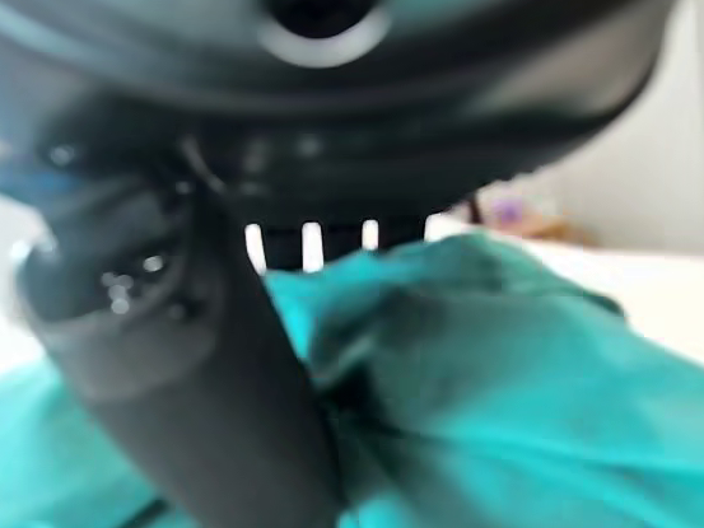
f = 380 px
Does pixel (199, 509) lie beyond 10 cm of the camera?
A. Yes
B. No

B. No

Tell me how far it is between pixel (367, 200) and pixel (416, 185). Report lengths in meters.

0.010 m

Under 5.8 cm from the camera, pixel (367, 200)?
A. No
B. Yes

A. No

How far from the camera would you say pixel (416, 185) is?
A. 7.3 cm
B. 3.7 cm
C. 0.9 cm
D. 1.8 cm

A. 7.3 cm

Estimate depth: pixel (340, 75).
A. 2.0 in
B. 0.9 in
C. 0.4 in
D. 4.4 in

A. 2.0 in

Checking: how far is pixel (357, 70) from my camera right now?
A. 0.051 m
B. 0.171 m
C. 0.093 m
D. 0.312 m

A. 0.051 m

